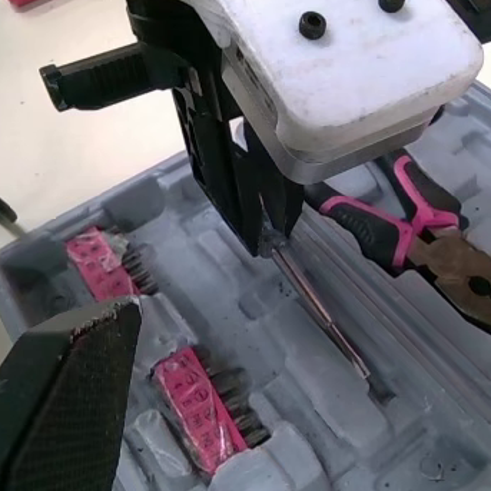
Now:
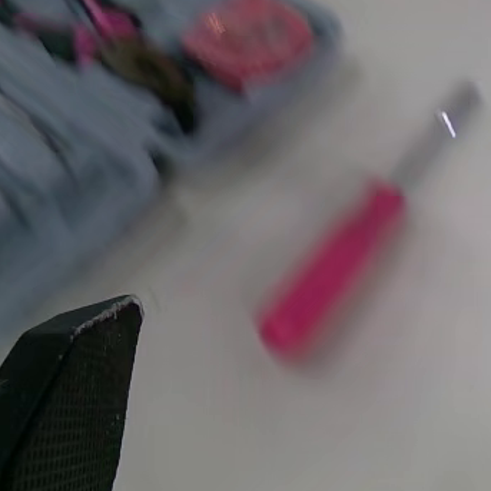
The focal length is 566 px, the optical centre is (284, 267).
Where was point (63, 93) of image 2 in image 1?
[385, 316]
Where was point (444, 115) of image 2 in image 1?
out of view
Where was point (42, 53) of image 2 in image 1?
[356, 252]
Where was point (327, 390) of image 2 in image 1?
out of view
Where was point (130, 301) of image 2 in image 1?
on the gripper
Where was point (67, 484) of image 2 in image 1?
on the gripper
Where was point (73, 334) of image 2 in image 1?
on the gripper
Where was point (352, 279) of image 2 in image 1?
out of view
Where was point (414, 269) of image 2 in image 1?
out of view
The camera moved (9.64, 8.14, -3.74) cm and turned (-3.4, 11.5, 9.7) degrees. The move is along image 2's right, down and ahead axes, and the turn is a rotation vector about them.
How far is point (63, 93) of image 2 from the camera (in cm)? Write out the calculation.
Match in image 1: (385, 316)
Lens distortion: small
With the camera's turn undone = (385, 316) rotated by (3.4, -11.5, -9.7) degrees = (275, 274)
Disparity in x = 275 - 63 = 212 px
Pixels from centre = 275 - 284 = -9 px
Depth = (focal length * move right - pixels from centre * move ahead) / disparity = (566 * 9.64 - (-9) * (-3.74)) / 212 = (5456.24 - 33.66) / 212 = 5422.58 / 212 = 25.6 cm
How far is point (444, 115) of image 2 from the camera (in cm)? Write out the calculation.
Match in image 1: out of view, so can't triangulate
Estimated depth ~ 26.2 cm
